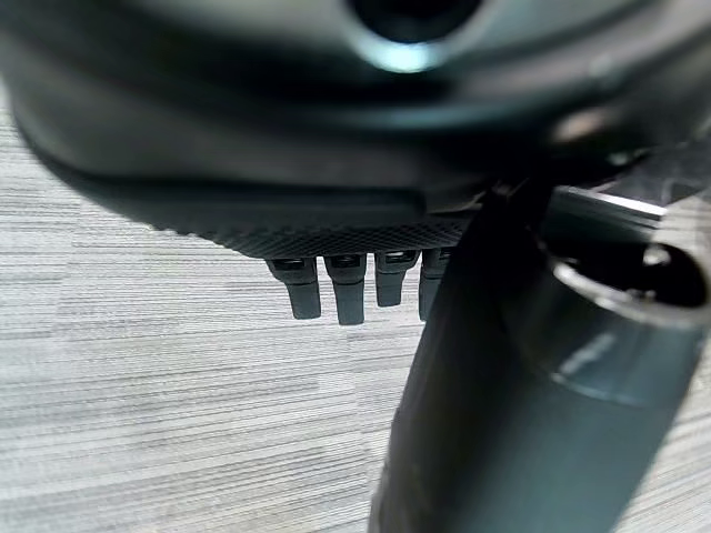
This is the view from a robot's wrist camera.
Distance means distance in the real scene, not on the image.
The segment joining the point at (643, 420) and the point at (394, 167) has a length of 0.06 metres.
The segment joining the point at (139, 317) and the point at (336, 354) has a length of 0.32 metres.
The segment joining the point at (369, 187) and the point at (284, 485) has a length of 0.60 metres.
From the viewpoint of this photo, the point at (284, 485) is 0.54 metres away.
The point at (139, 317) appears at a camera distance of 0.53 metres.
